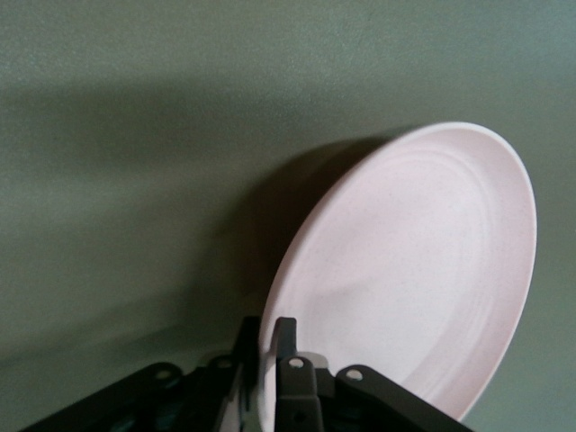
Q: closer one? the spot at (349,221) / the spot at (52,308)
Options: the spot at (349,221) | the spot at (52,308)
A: the spot at (52,308)
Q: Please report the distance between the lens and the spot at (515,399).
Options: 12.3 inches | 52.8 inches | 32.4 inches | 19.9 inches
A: 12.3 inches
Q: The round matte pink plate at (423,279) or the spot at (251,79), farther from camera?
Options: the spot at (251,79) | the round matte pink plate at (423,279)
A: the round matte pink plate at (423,279)
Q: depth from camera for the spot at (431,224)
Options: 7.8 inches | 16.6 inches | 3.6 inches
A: 7.8 inches
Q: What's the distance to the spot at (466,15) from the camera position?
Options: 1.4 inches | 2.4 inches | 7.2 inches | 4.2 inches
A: 7.2 inches
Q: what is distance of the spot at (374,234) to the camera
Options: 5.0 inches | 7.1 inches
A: 7.1 inches
